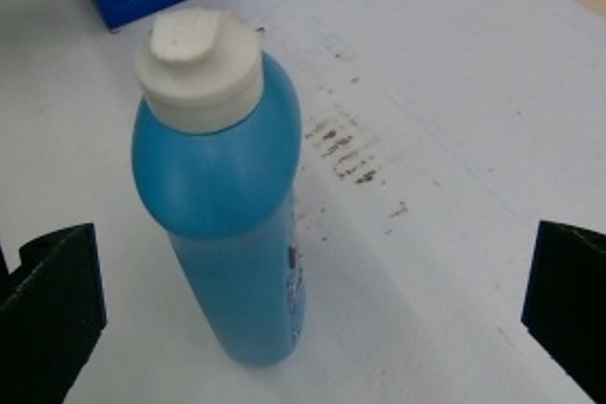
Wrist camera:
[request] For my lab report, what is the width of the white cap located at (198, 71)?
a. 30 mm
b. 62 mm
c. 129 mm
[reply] a. 30 mm
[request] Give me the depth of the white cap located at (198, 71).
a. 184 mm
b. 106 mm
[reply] b. 106 mm
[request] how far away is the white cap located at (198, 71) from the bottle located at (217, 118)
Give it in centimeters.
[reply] 1.4 cm
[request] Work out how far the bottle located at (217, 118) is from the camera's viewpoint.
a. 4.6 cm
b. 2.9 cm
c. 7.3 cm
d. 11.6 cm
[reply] d. 11.6 cm
